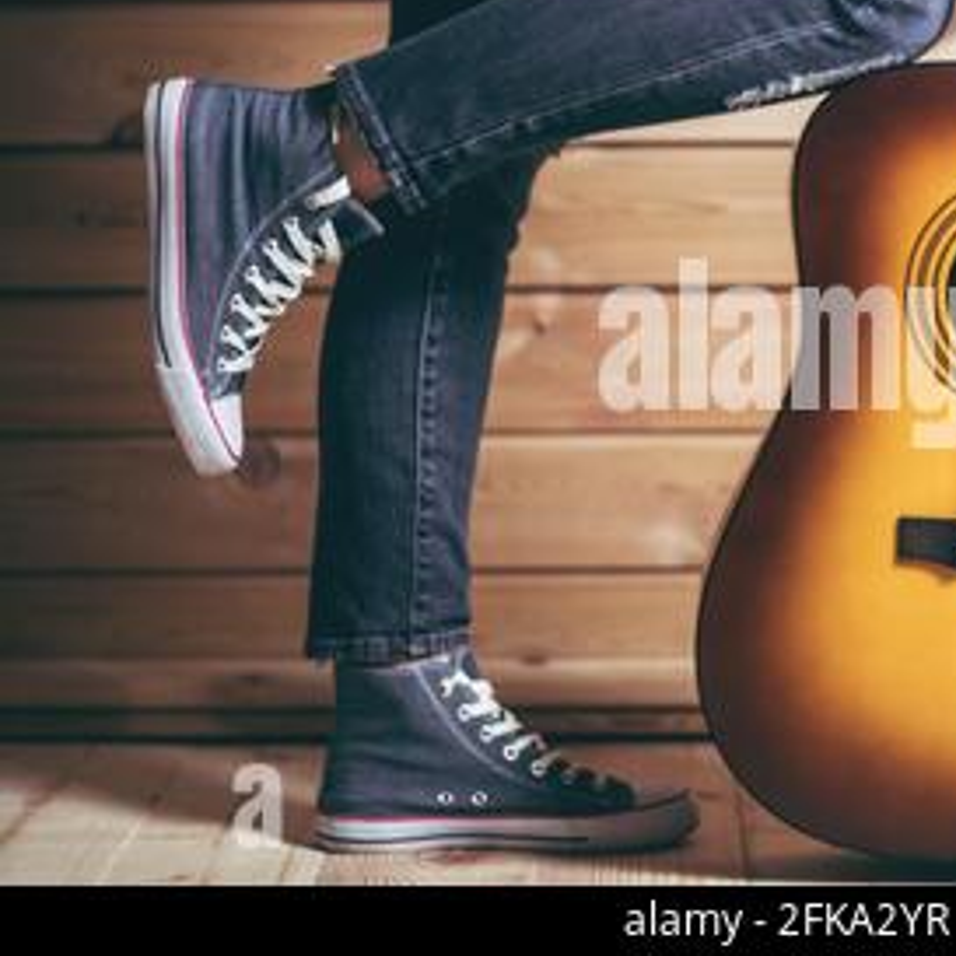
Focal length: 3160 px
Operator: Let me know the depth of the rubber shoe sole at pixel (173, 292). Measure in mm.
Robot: The rubber shoe sole at pixel (173, 292) appears at a camera distance of 2008 mm.
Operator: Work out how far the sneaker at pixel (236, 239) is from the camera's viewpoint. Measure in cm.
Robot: The depth of the sneaker at pixel (236, 239) is 200.2 cm.
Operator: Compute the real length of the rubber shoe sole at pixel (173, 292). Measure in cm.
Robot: From one end to the other, the rubber shoe sole at pixel (173, 292) is roughly 24.9 cm.
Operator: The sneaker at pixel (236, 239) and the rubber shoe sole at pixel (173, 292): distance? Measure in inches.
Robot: The distance separating the sneaker at pixel (236, 239) and the rubber shoe sole at pixel (173, 292) is roughly 2.1 in.
